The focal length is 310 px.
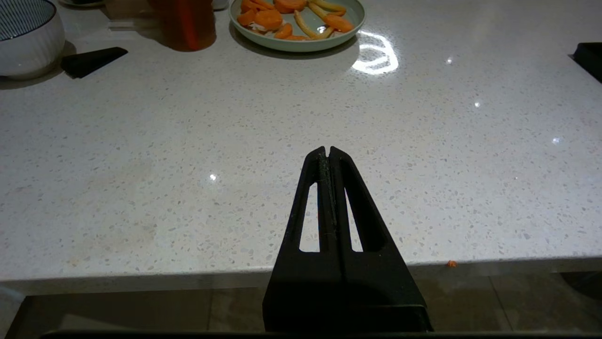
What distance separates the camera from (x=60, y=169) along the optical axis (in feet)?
0.97

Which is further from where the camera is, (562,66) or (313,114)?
(562,66)

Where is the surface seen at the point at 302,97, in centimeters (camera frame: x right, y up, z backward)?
(0.2, 9.4, -37.2)

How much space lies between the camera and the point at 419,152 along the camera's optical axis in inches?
12.70

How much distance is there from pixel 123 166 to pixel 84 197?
0.04 m

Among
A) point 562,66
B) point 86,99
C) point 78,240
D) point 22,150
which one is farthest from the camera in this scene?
point 562,66

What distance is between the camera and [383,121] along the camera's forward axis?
350 millimetres

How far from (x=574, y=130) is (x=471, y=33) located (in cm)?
22.5

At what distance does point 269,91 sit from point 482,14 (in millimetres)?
421

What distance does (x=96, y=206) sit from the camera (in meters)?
0.27

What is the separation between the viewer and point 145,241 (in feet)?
0.82

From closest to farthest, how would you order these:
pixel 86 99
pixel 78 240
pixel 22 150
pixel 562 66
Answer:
pixel 78 240 → pixel 22 150 → pixel 86 99 → pixel 562 66

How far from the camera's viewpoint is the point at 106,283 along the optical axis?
238 millimetres

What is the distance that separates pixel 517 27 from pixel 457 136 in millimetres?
319

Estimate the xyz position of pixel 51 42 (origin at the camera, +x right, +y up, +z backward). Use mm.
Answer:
(-293, 157, -358)

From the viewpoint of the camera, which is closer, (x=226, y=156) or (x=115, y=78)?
(x=226, y=156)

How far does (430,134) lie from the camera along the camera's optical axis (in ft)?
1.11

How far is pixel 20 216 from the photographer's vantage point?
0.26 metres

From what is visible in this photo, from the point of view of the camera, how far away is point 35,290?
0.24 metres

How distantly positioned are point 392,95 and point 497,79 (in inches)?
6.09

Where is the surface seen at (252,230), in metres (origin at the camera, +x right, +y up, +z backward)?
(-0.041, -0.047, -0.262)

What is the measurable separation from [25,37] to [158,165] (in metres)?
0.22

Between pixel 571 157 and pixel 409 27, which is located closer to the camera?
pixel 571 157
